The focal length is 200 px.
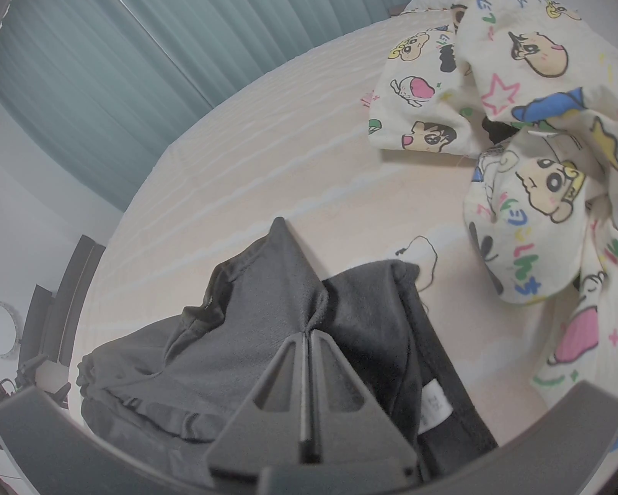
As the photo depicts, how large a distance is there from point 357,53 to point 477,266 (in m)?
0.56

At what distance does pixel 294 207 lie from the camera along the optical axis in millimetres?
185

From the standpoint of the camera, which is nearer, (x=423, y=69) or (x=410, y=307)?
(x=410, y=307)

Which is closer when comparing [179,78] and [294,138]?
[294,138]

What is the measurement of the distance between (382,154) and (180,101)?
4.943ft

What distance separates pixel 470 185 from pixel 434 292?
0.08 meters

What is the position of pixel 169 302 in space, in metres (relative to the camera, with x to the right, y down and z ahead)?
(-0.170, 0.069, 0.209)

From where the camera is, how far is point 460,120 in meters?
0.10

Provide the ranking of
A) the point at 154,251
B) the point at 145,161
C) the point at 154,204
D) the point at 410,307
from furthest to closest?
the point at 145,161 > the point at 154,204 > the point at 154,251 > the point at 410,307

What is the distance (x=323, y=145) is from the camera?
0.695 ft

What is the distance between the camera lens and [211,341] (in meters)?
0.14

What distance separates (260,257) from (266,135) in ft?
0.78

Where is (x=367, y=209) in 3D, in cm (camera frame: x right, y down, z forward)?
(4.5, -2.9, 14.8)

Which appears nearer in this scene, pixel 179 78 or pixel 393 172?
pixel 393 172

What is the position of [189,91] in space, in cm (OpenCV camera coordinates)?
(-76.9, -99.1, 92.6)

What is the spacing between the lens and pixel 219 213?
9.56 inches

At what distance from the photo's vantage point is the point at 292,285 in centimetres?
13.2

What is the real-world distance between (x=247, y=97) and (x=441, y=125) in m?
0.70

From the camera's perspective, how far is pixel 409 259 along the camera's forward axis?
0.12 meters

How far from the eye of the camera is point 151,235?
13.50 inches

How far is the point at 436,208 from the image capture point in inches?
4.81

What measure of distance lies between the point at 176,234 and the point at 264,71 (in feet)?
4.01

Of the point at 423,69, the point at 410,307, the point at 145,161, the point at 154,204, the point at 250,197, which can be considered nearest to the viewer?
the point at 410,307
